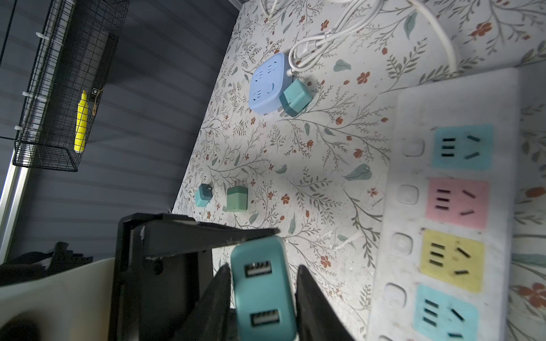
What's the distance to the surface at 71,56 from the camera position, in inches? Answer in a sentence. The range from the camera to the surface at 71,56 is 17.5 inches.
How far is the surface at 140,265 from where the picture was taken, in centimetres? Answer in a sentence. The range from the camera to the surface at 140,265 is 11.3 centimetres.
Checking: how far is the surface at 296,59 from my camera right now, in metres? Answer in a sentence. The distance from the camera to the surface at 296,59 is 0.359 metres.
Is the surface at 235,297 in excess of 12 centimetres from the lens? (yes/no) No
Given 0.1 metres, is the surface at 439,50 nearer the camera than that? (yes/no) No
